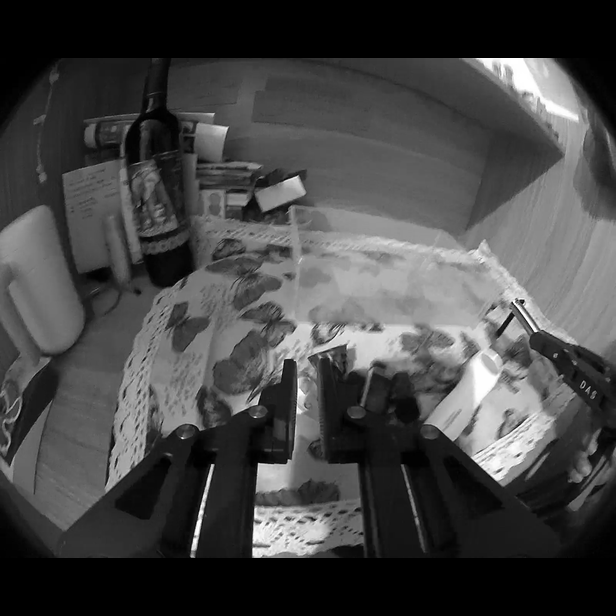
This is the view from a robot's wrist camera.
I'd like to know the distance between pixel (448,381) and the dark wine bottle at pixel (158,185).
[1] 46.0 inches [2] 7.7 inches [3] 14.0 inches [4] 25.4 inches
[3] 14.0 inches
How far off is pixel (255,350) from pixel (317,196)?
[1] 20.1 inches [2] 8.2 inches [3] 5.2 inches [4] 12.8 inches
[4] 12.8 inches
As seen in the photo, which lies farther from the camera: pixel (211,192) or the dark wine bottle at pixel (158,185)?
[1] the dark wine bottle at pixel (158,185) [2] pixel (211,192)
[2] pixel (211,192)
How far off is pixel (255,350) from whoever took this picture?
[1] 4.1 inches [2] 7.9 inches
[2] 7.9 inches
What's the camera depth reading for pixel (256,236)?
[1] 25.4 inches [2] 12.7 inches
[2] 12.7 inches
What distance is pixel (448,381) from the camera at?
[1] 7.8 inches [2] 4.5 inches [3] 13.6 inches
[1] 7.8 inches
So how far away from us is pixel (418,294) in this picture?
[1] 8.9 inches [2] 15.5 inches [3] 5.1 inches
[1] 8.9 inches
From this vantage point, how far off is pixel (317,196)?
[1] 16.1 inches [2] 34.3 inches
[1] 16.1 inches
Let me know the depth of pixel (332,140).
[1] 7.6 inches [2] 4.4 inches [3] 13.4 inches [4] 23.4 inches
[3] 13.4 inches
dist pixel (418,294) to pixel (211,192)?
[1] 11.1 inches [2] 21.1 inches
[1] 11.1 inches
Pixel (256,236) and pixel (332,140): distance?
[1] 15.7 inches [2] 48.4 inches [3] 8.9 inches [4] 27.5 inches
[3] 8.9 inches
